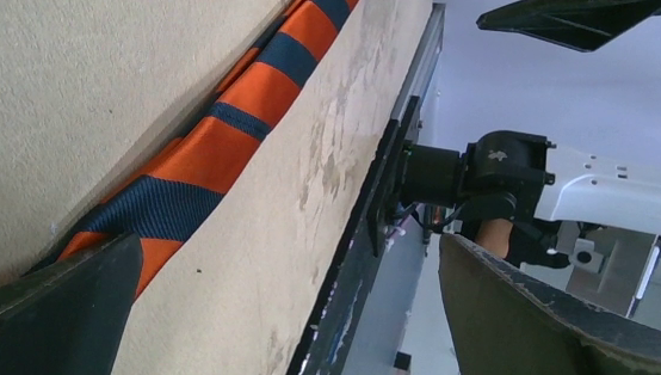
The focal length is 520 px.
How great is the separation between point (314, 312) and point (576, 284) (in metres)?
0.83

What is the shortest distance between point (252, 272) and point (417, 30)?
1.374 ft

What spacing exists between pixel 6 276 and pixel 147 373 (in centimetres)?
8.2

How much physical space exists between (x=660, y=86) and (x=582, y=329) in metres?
0.75

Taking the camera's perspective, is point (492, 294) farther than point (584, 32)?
No

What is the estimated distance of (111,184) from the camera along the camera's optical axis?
146mm

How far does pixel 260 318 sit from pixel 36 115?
0.631 feet

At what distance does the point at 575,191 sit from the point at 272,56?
14.73 inches

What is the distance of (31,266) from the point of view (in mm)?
124

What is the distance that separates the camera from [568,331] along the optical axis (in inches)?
3.23

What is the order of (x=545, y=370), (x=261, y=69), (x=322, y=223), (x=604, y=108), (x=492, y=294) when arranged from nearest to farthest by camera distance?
(x=545, y=370) → (x=492, y=294) → (x=261, y=69) → (x=322, y=223) → (x=604, y=108)

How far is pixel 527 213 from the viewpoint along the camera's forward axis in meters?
0.51

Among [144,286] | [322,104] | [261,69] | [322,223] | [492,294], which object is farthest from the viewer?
[322,223]

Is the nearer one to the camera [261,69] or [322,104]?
[261,69]

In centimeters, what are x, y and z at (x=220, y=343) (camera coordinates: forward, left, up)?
(24.0, 5.1, -7.1)

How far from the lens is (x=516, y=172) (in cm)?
49.3

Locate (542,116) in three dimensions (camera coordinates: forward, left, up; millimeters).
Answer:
(791, -321, 109)

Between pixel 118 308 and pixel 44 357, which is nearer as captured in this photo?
pixel 44 357

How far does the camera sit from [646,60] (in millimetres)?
682

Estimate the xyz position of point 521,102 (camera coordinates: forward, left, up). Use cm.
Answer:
(78.9, -29.0, 13.1)

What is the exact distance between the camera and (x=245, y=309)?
10.21 inches

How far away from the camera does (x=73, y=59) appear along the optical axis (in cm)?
12.3

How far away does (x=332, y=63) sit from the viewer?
0.32m
